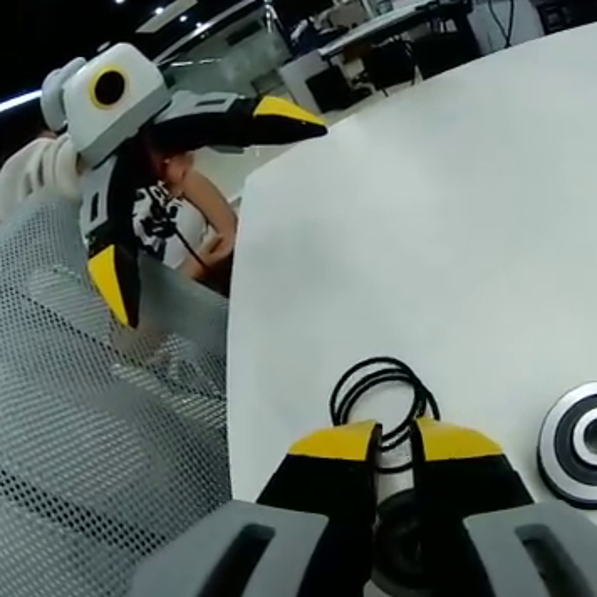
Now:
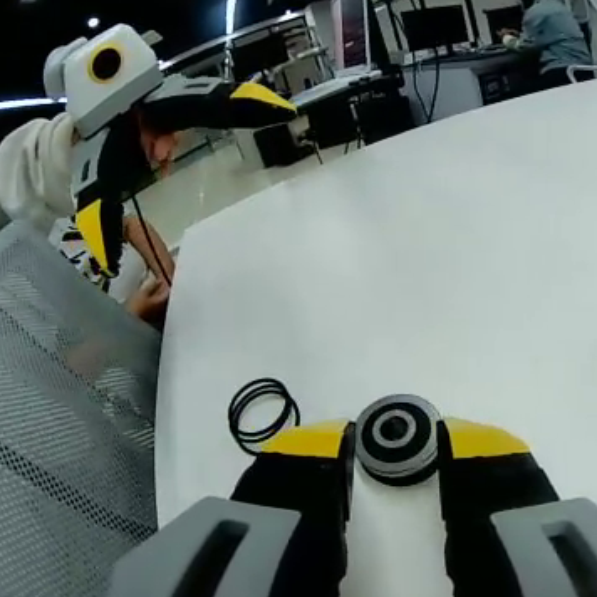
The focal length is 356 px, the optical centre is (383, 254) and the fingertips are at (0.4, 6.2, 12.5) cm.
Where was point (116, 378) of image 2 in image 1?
[179, 344]
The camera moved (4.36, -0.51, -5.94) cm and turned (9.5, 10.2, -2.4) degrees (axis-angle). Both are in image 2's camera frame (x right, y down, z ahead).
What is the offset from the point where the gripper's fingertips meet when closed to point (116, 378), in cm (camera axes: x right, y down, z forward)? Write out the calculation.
Match in image 1: (179, 344)
Lens distortion: too large to triangulate
Depth ≈ 21.3 cm
Right of the camera ≈ -21.5 cm
Down from the camera ≈ 10.0 cm
From the fingertips = (right, down, depth) - fingertips = (-21.5, 10.0, 21.3) - (0.4, 6.2, 12.5) = (-21.9, 3.8, 8.8) cm
Between the fingers? no
